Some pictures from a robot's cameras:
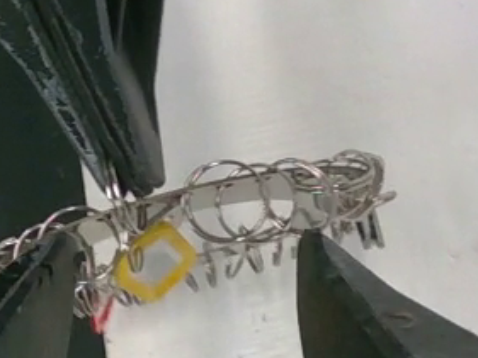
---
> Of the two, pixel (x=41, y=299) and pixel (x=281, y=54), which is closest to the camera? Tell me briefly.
In the depth comparison of pixel (x=41, y=299) and pixel (x=281, y=54), the closer one is pixel (x=41, y=299).
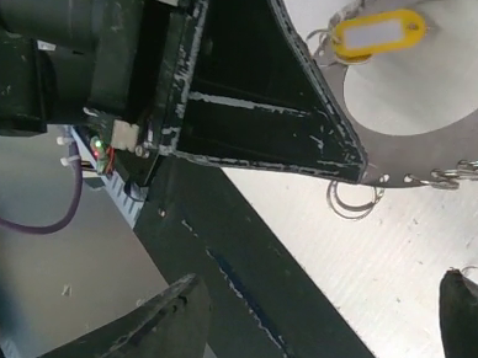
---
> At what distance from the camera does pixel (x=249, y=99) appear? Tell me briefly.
The depth of pixel (x=249, y=99) is 0.20 m.
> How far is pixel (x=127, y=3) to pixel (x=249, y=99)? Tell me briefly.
The real-world distance between pixel (x=127, y=3) and pixel (x=249, y=99) is approximately 0.06 m.
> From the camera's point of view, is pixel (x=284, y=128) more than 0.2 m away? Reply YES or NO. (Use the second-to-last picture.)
YES
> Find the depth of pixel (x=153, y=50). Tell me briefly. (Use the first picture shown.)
Measured from the camera, pixel (x=153, y=50) is 0.21 m away.
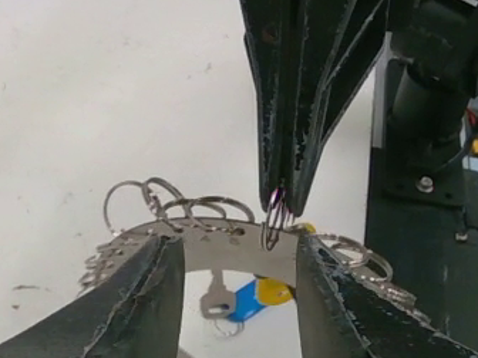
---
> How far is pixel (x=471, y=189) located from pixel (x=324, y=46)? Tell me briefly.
The 3D distance between pixel (x=471, y=189) and pixel (x=324, y=46) comes to 0.39 m.
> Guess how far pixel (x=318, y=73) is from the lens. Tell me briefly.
Along the camera's viewing axis, pixel (x=318, y=73) is 0.17 m out.
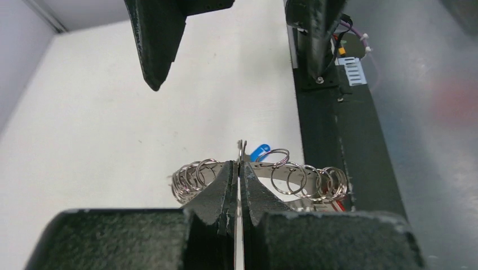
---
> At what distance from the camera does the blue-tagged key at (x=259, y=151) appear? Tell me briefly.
The camera is separated from the blue-tagged key at (x=259, y=151) by 0.41 m.
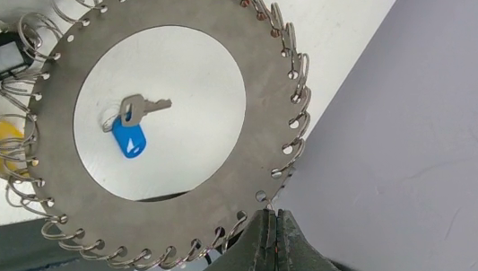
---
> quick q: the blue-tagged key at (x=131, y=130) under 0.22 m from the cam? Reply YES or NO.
NO
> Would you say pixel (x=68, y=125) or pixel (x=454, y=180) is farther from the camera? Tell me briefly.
Between pixel (x=454, y=180) and pixel (x=68, y=125), the one that lies farther from the camera is pixel (x=454, y=180).
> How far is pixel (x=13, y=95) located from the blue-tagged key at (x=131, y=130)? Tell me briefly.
Measured in 3D, the distance from pixel (x=13, y=95) to the blue-tagged key at (x=131, y=130) is 0.10 m.
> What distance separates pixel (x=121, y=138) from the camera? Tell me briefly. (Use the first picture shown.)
Pixel (x=121, y=138) is at a depth of 0.19 m.
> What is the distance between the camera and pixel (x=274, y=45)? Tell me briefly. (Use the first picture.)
The camera is separated from pixel (x=274, y=45) by 0.43 m.
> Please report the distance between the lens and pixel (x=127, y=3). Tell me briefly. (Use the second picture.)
Looking through the camera, pixel (x=127, y=3) is about 0.17 m away.
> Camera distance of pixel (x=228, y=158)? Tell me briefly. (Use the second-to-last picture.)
The depth of pixel (x=228, y=158) is 0.42 m.
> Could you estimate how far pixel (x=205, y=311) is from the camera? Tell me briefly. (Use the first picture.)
Pixel (x=205, y=311) is at a depth of 0.39 m.
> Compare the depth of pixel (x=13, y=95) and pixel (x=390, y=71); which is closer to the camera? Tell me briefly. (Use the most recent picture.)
In the comparison between pixel (x=13, y=95) and pixel (x=390, y=71), the closer to the camera is pixel (x=13, y=95).
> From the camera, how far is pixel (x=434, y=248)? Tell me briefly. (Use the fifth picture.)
Measured from the camera, pixel (x=434, y=248) is 0.53 m away.
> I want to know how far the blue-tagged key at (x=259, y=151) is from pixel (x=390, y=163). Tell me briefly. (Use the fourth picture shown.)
The actual distance between the blue-tagged key at (x=259, y=151) and pixel (x=390, y=163) is close to 0.21 m.
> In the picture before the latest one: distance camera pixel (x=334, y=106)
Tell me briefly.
The distance between the lens and pixel (x=334, y=106) is 0.43 m.
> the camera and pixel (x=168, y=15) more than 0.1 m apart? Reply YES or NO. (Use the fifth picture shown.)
YES
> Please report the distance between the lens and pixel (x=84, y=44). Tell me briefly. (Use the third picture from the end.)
Pixel (x=84, y=44) sits 0.62 m from the camera.
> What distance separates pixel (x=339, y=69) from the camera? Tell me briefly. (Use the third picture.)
The depth of pixel (x=339, y=69) is 0.19 m.
